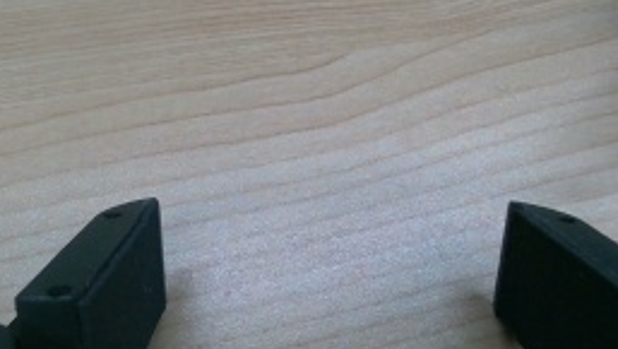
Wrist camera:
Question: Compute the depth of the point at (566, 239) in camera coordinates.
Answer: ~7.9 cm.

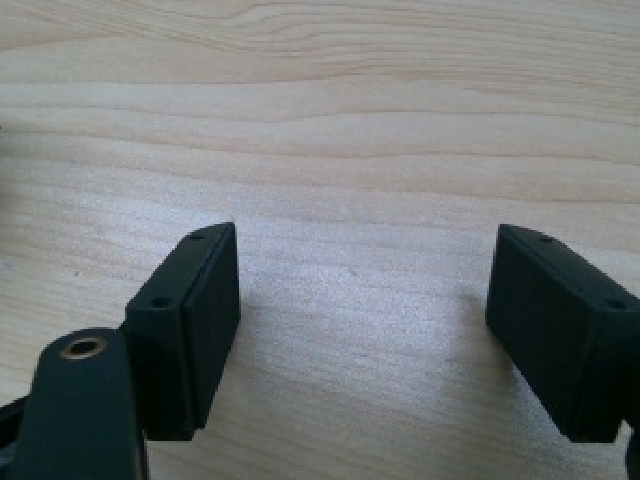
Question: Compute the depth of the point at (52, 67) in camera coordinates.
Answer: ~15.0 cm.

